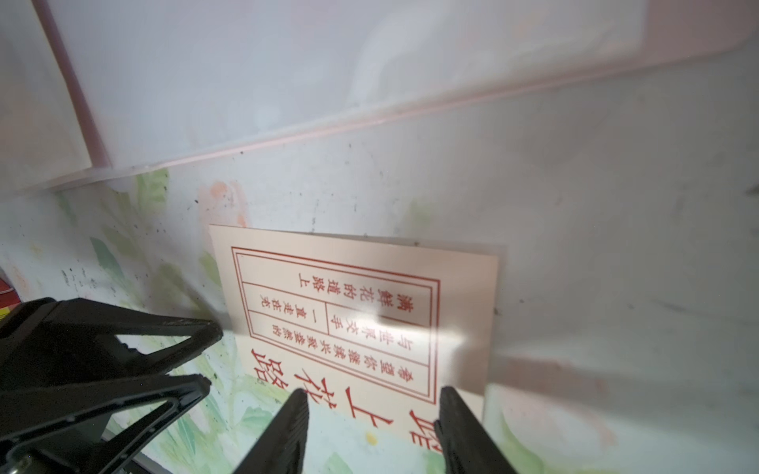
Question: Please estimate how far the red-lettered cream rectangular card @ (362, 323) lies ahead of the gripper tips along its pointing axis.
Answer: 31 mm

